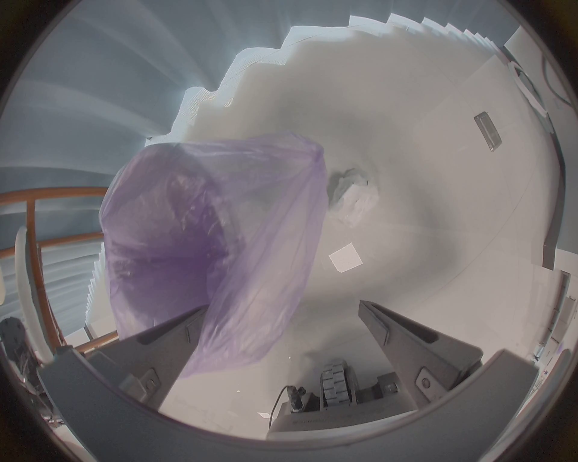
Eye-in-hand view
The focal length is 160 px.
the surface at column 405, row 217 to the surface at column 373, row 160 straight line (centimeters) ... 14.2
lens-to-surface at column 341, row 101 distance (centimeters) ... 29.0
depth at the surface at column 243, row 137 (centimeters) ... 33.9
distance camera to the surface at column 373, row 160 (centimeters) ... 29.4
